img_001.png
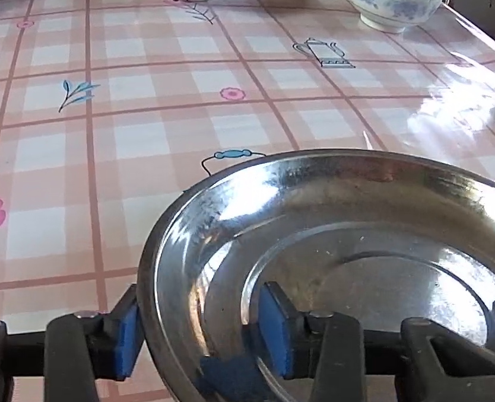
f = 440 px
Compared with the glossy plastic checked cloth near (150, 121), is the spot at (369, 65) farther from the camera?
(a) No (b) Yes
b
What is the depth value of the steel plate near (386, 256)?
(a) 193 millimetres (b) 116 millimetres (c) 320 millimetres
a
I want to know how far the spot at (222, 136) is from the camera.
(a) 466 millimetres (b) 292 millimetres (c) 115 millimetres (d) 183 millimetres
b
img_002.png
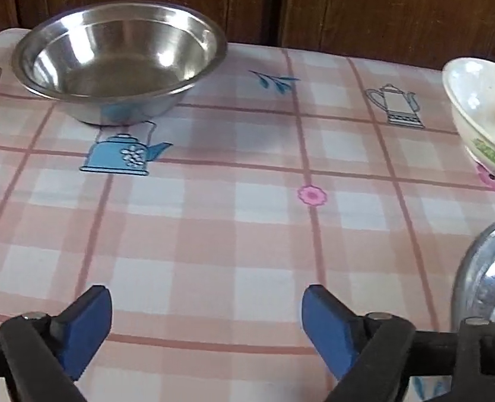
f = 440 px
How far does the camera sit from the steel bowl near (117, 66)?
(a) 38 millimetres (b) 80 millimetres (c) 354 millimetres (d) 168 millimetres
c
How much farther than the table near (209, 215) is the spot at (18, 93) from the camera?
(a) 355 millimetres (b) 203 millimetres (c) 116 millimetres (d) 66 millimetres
d
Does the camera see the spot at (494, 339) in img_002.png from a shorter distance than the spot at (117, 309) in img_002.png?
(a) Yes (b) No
a
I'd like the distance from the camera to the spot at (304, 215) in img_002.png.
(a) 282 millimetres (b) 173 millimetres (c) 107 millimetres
a
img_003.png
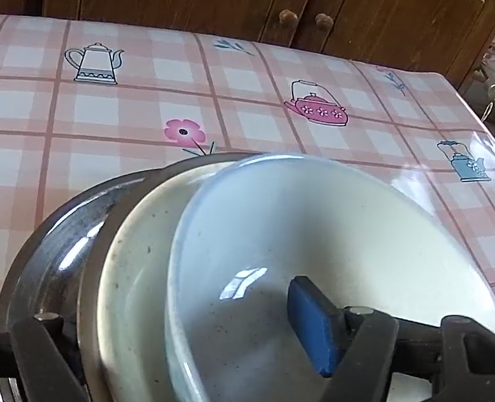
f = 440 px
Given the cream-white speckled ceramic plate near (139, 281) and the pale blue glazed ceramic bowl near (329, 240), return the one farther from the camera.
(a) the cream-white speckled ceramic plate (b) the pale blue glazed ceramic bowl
b
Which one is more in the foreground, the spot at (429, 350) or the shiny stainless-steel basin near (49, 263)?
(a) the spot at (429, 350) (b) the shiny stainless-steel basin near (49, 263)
a
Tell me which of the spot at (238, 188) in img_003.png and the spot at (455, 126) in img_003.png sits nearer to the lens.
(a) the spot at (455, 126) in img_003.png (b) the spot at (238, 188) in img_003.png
b
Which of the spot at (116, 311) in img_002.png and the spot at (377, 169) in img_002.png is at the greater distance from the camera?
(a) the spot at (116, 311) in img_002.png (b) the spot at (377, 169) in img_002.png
b
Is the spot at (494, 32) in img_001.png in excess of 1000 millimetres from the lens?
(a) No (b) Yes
b
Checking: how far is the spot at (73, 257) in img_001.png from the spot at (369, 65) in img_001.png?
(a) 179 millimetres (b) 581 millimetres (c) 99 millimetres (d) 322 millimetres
d
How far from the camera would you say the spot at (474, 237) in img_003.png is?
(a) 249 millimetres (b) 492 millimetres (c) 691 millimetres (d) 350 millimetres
d
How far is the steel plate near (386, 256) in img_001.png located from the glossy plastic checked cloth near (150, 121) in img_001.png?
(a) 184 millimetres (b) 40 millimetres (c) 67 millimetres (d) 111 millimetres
a
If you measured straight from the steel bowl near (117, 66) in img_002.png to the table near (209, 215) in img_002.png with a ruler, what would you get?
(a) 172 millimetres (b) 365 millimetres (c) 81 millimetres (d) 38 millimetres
a
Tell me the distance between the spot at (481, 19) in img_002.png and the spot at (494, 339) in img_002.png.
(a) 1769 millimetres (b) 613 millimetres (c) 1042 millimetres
b
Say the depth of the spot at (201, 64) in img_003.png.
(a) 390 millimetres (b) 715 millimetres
a
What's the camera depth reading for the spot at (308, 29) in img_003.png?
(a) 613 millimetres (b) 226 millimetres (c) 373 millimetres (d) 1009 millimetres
a
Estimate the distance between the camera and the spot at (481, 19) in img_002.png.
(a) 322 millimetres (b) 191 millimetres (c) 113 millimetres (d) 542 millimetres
d
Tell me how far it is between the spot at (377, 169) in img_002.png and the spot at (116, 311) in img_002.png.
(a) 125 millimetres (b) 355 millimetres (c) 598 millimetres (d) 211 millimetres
d
